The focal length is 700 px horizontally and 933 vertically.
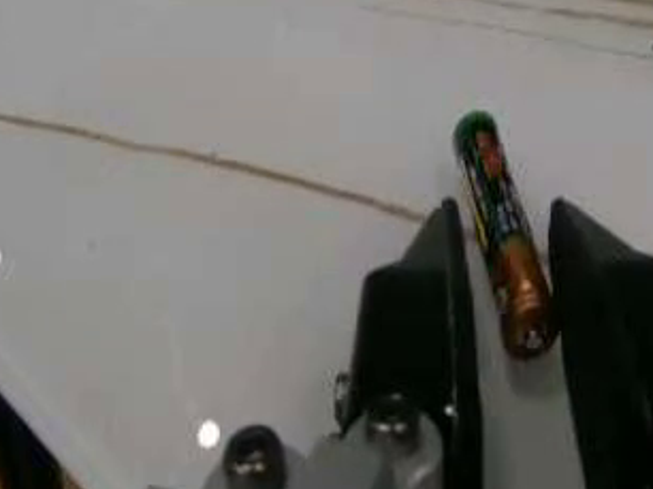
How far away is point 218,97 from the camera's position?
6.25 inches

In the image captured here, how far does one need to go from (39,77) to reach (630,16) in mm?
139

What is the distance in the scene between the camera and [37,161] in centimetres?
15.4

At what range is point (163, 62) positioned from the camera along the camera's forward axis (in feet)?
0.549

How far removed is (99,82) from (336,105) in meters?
0.054

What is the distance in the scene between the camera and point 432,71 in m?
0.156

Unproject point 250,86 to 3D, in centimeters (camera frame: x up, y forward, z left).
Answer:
(2.7, 15.9, 1.6)

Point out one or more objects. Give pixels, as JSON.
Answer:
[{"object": "small battery", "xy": [500, 231]}]

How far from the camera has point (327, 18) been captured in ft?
0.561

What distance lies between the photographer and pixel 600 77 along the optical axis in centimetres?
14.7

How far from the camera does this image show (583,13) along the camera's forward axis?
0.529 feet

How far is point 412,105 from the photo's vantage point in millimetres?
150

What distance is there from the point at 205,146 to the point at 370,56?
40mm

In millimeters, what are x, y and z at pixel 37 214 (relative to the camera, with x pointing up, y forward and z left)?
(4, 146, 56)
